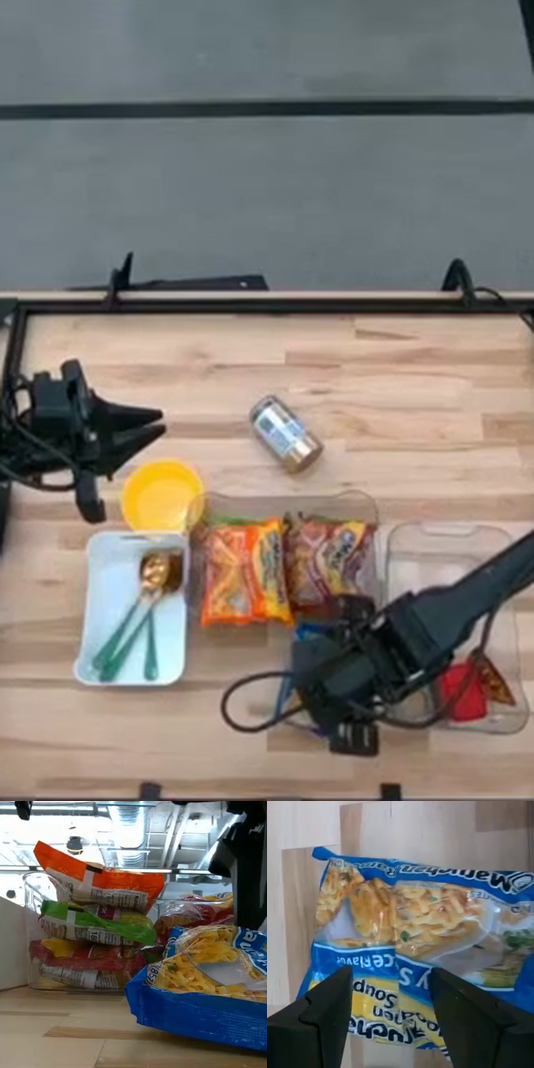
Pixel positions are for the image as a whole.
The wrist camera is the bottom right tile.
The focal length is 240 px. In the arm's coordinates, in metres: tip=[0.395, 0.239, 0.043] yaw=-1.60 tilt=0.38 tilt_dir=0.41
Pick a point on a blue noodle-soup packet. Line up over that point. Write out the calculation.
Blue noodle-soup packet: pixel (430, 942)
Spot straight below the gripper: (394, 974)
Gap right in the picture ≈ 0.017 m
Gap up in the picture ≈ 0.015 m
Picture right, in the arm's axes = (cos(yaw), sin(yaw)) = (cos(-1.60), sin(-1.60)) = (-0.029, -1.000)
Picture up, in the arm's axes = (-sin(yaw), cos(yaw)) = (1.000, -0.029)
Move = gap right · picture right + gap up · picture up = 0.017 · (-0.029, -1.000) + 0.015 · (1.000, -0.029) = (0.015, -0.017) m
New position = tip + move = (0.395, 0.239) + (0.015, -0.017) = (0.410, 0.222) m
Length of the move = √(0.015² + (-0.017)²) = 0.023 m
Lined up before the move (within 0.02 m)? 0.023 ≥ 0.02, so no
